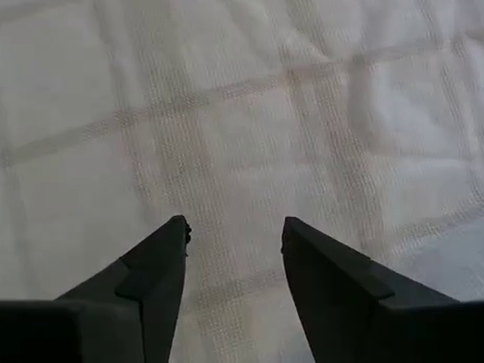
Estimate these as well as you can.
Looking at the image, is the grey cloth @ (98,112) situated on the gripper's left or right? left
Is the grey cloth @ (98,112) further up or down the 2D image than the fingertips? up
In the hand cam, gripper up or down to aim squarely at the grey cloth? up
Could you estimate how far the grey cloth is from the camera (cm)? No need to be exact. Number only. 13
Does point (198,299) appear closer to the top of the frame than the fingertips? no
